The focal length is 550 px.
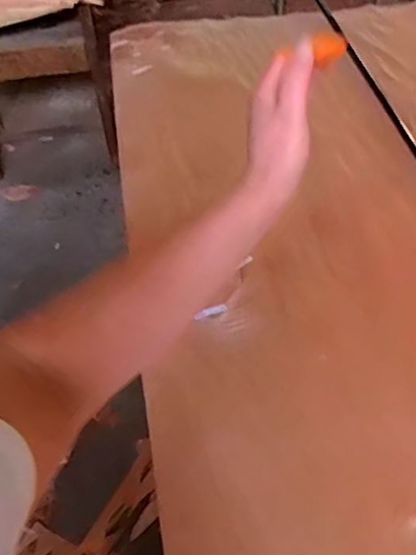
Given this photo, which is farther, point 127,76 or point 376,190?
point 127,76

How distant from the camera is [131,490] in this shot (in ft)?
4.877

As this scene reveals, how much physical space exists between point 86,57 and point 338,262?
170.2 cm

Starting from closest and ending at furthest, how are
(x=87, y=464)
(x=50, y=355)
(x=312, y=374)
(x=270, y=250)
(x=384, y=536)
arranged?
(x=50, y=355) → (x=384, y=536) → (x=312, y=374) → (x=270, y=250) → (x=87, y=464)

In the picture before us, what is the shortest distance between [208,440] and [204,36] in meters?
1.251

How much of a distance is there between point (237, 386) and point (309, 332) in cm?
14.4

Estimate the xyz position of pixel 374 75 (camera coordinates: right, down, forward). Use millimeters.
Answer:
(426, -506, 1395)

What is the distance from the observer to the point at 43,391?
360mm

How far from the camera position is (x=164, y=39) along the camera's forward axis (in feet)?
5.374

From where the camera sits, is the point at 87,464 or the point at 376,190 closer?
the point at 376,190

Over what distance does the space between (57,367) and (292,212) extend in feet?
2.250

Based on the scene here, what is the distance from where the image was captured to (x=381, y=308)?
2.824ft

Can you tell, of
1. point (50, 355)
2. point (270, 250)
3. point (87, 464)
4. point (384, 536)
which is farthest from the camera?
point (87, 464)

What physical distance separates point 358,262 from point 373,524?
0.429 m

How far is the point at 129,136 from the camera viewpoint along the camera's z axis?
1.377 meters

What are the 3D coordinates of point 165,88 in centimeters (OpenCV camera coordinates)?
(-10.2, -48.3, 147.6)

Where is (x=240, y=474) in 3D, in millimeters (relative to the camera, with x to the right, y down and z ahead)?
(45, 268, 731)

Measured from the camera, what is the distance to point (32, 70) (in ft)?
7.668

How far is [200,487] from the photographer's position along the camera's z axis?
2.387ft

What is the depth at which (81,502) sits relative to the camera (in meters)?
1.470

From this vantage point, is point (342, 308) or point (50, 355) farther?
point (342, 308)

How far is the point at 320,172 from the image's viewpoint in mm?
1035

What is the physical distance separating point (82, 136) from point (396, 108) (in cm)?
186.1
